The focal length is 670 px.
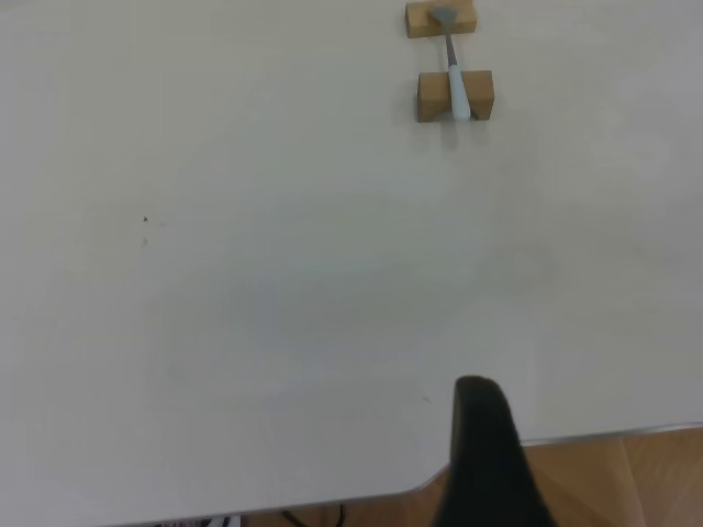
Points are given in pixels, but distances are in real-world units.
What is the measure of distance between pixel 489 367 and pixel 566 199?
157 mm

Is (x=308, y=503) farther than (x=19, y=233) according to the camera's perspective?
No

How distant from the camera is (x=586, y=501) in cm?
134.5

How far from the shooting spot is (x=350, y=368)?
0.485 m

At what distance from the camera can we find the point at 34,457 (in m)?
0.466

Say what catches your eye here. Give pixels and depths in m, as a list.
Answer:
- spoon [457,86]: 0.541 m

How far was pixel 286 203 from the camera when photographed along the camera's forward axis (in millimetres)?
548

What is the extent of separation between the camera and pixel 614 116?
0.574m

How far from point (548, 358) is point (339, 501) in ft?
0.579

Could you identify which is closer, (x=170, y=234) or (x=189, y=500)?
(x=189, y=500)

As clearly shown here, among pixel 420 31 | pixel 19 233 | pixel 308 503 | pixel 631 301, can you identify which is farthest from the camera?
pixel 420 31

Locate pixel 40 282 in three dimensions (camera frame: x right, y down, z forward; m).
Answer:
(-0.245, 0.009, 0.524)

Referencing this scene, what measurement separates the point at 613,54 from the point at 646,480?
3.382 ft

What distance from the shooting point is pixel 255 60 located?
0.615 m

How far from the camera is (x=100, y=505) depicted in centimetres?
45.1

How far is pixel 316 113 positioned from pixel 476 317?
0.230 m

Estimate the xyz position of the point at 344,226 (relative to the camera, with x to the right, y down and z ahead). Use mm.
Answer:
(-11, -36, 536)

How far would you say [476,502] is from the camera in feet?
0.278
